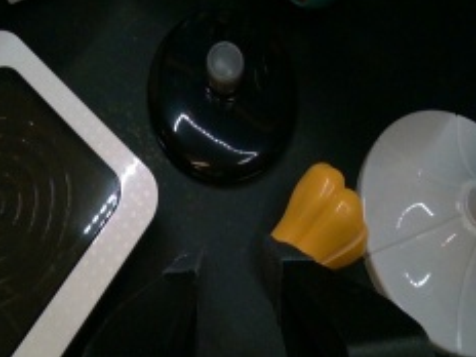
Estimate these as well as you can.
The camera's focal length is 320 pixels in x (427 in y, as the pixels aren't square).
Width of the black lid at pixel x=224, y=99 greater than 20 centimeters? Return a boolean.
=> false
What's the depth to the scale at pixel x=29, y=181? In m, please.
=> The scale at pixel x=29, y=181 sits about 0.188 meters away.
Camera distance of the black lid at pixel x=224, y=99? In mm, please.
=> It's roughly 225 millimeters from the lens.
